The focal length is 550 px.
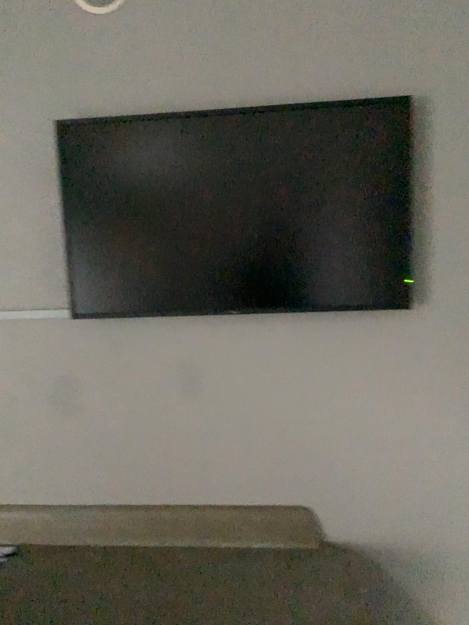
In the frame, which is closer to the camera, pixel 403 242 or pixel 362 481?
pixel 403 242

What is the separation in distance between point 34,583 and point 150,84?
6.15 ft

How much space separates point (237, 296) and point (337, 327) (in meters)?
0.40

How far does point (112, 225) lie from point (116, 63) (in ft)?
1.96

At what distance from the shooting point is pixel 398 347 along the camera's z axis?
2040 mm

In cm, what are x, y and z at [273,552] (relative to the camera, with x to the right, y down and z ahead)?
(15, 94, 216)

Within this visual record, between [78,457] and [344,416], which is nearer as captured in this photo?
[344,416]

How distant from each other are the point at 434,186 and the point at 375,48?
525 millimetres

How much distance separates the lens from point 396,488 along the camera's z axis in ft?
6.93

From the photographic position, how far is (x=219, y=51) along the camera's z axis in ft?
6.44

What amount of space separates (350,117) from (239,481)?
4.69ft

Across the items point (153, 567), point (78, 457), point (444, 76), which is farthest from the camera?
point (78, 457)

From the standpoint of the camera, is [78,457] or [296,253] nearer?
[296,253]

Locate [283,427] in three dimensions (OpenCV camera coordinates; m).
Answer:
(0.19, 0.45, 2.13)

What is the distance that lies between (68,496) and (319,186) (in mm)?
1597

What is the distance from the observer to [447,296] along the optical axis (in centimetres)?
199

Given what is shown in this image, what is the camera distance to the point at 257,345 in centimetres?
210

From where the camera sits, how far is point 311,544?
7.07ft

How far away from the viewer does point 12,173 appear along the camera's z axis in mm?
2119

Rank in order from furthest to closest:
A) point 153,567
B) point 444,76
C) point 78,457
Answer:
point 78,457 → point 153,567 → point 444,76

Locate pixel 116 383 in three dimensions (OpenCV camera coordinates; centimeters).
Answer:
(-47, 28, 218)

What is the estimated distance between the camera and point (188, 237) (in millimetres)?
1984

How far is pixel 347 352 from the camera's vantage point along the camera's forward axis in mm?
2065
